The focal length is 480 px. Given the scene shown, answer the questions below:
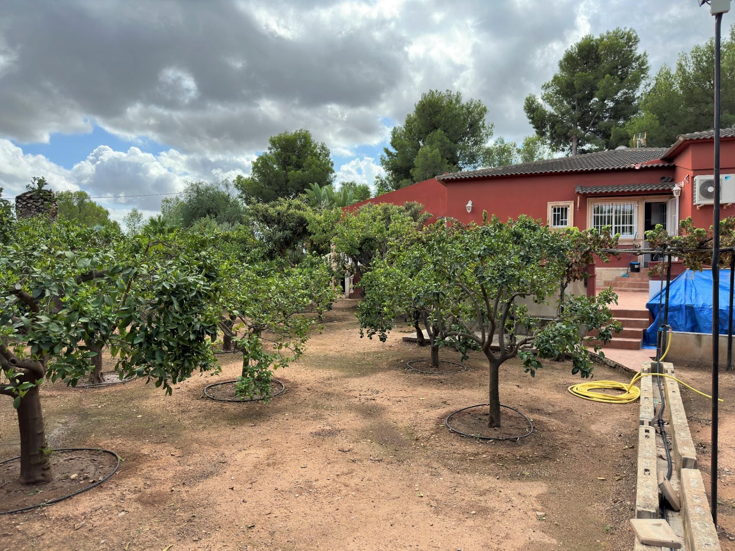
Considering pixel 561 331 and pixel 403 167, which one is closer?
pixel 561 331

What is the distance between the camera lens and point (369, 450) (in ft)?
18.1

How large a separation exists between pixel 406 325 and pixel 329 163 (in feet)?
85.9

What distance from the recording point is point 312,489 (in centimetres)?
458

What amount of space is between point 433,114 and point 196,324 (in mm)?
32595

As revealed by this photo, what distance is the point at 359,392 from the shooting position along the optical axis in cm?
790

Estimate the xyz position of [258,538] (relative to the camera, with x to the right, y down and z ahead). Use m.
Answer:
(-0.85, 2.05, 3.78)

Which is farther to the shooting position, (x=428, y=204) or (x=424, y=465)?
(x=428, y=204)

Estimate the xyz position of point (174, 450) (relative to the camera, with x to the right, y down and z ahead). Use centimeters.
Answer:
(-219, 199, 549)

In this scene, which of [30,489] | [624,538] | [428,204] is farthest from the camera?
[428,204]

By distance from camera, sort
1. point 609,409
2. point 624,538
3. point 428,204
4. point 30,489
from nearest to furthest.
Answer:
point 624,538
point 30,489
point 609,409
point 428,204

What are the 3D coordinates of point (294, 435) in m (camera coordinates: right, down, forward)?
(-0.90, 1.98, 5.99)

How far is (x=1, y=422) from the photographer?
6.49 metres

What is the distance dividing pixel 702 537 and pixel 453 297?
4.54m

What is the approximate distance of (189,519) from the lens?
404cm

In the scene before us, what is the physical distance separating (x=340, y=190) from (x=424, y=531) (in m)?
30.2

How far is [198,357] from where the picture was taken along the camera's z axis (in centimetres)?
412

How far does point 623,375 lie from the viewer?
8875 mm

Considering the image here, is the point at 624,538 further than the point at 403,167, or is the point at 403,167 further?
the point at 403,167

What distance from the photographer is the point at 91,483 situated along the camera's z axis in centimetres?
462

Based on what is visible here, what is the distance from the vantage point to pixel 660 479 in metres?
4.46

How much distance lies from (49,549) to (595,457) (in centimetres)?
519

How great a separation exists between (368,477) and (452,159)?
101ft
